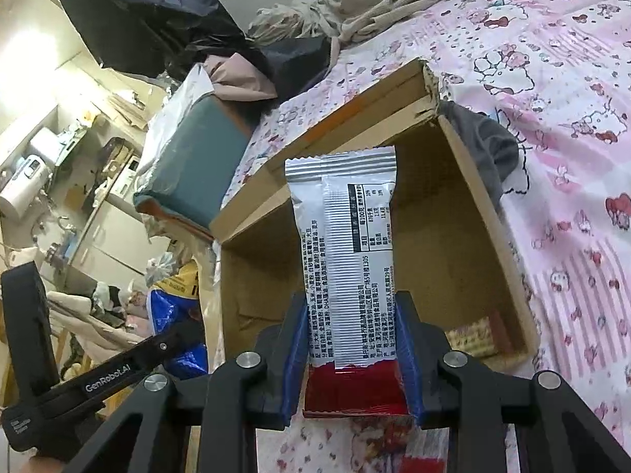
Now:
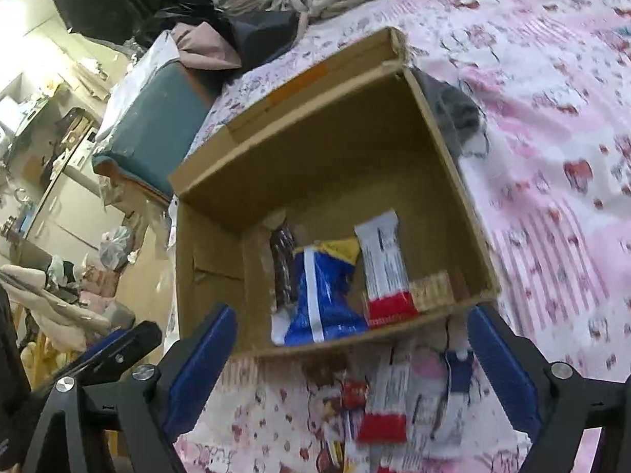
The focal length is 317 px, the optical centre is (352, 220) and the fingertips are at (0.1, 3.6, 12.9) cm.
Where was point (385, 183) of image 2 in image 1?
[425, 226]
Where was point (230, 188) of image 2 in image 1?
[273, 234]
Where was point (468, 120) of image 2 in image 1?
[507, 154]
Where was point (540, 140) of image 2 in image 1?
[581, 174]
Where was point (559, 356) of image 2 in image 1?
[595, 403]
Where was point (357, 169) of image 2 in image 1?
[397, 211]
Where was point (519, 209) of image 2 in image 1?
[561, 250]
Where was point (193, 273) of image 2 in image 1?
[238, 318]
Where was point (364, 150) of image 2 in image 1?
[404, 191]
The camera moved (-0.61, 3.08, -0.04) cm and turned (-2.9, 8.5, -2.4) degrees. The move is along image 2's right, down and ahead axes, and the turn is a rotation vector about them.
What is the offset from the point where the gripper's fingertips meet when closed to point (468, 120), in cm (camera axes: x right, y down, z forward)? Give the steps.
In image 1: (507, 154)
Lens distortion: too large to triangulate
Depth by eye ~ 31.8 cm
Right of the camera ~ 12.7 cm
Down from the camera ~ -11.0 cm
From the fingertips = (right, down, depth) - fingertips = (12.7, -11.0, 31.8) - (0.1, 3.6, 12.9) = (12.6, -14.6, 18.9) cm
Is that point where the fingertips would close? no
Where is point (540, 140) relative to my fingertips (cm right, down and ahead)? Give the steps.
In image 1: (581, 174)
Lens distortion: too large to triangulate
Depth by eye ~ 26.7 cm
Right of the camera ~ 18.7 cm
Down from the camera ~ -7.9 cm
From the fingertips = (right, down, depth) - fingertips = (18.7, -7.9, 26.7) - (0.1, 3.6, 12.9) = (18.6, -11.5, 13.8) cm
Is that point where the fingertips would close? no
